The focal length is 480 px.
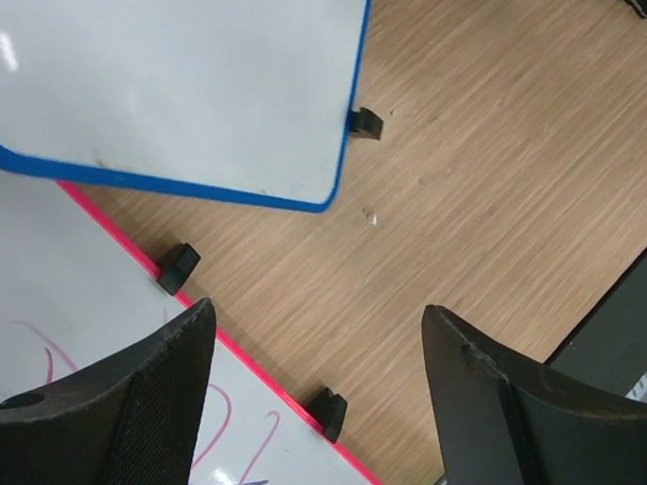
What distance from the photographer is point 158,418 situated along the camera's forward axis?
0.10 metres

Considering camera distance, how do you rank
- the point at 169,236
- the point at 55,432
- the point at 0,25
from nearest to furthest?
1. the point at 55,432
2. the point at 0,25
3. the point at 169,236

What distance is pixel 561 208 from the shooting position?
1.337 feet

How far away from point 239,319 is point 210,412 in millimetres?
68

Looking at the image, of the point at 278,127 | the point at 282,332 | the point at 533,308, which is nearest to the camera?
the point at 278,127

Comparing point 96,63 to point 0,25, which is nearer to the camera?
point 0,25

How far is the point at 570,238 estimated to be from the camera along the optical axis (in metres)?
0.42

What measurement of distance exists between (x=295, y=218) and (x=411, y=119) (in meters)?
0.11

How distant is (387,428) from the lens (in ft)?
1.24

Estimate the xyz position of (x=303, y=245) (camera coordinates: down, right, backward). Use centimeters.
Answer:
(0.2, -1.3, -32.7)

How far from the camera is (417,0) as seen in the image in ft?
1.08

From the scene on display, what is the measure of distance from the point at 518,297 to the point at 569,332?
76 millimetres

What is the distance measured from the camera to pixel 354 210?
0.34m

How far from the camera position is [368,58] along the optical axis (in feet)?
1.06

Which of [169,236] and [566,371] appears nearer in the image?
[169,236]

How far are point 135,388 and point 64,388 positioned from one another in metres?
0.01

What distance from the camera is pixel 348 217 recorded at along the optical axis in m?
0.34

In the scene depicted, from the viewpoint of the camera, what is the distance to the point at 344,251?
0.34 meters

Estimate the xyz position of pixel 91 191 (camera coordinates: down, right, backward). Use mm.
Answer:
(-29, -131, -275)

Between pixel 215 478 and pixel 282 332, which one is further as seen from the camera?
pixel 282 332

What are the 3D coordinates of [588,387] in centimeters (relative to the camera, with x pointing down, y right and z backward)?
(2.5, 4.6, -8.1)

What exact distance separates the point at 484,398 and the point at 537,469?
0.02 metres
